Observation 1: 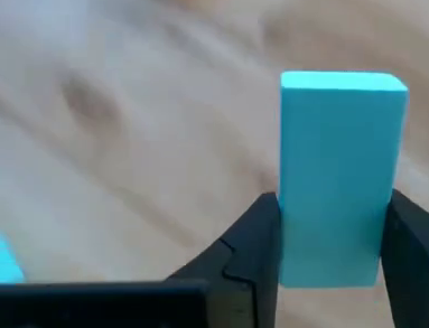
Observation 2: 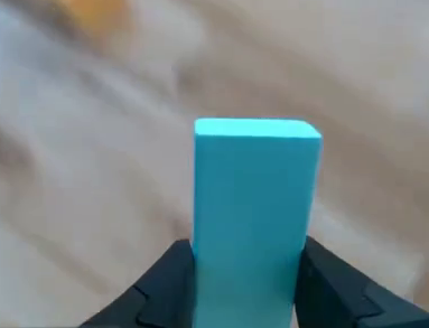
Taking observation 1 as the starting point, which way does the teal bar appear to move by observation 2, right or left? Left.
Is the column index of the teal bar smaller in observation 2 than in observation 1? Yes.
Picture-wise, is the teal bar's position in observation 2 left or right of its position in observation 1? Left.
